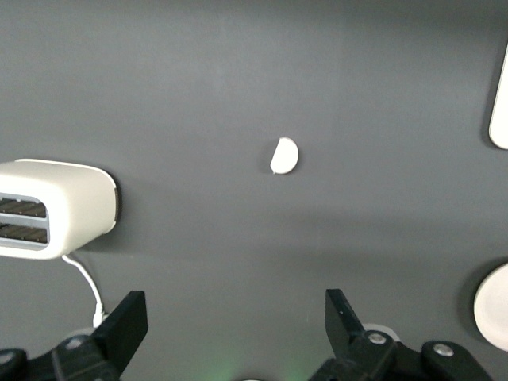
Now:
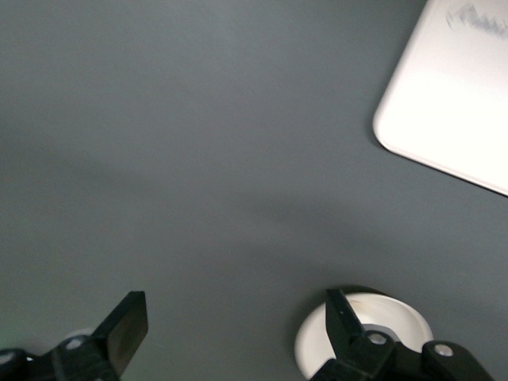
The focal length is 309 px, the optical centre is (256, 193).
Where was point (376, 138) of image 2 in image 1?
[492, 143]
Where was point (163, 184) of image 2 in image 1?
[338, 220]
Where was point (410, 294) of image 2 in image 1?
out of view
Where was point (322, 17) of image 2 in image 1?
[431, 74]
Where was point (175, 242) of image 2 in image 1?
[354, 261]
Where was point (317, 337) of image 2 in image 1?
[486, 307]
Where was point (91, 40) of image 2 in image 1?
[270, 135]
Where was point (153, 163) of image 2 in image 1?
[328, 207]
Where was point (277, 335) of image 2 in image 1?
[449, 314]
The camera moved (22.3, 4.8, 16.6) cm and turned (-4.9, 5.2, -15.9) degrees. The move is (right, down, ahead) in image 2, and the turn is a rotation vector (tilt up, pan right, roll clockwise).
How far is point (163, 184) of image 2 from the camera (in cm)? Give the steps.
In image 1: (338, 220)
Lens distortion: small
With the camera's turn undone = (338, 220) rotated by (4.9, -5.2, 15.9) degrees = (302, 211)
Parallax in x = 302 − 163 = 139 px
Pixels from centre = 302 − 256 = 46 px
Depth = (focal length × move right − pixels from centre × move ahead) / parallax = (309 × 22.3 − 46 × 16.6) / 139 = (6890.7 − 763.6) / 139 = 6127.1 / 139 = 44.1 cm
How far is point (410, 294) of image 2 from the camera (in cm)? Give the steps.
In image 1: out of view, so can't triangulate
Depth by eye ≈ 46.6 cm
